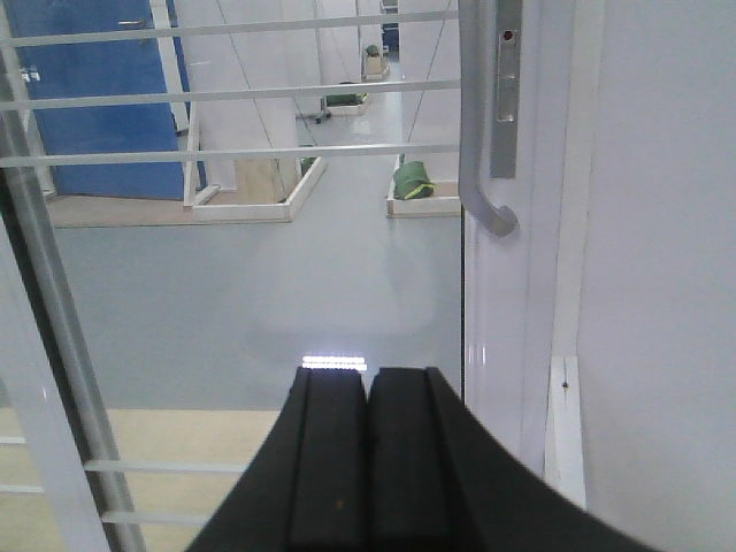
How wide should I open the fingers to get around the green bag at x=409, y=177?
3.9 centimetres
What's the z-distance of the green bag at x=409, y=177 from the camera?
66.8 centimetres
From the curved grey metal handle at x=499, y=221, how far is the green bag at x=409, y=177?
11.6 centimetres
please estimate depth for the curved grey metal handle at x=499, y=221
63.5 centimetres
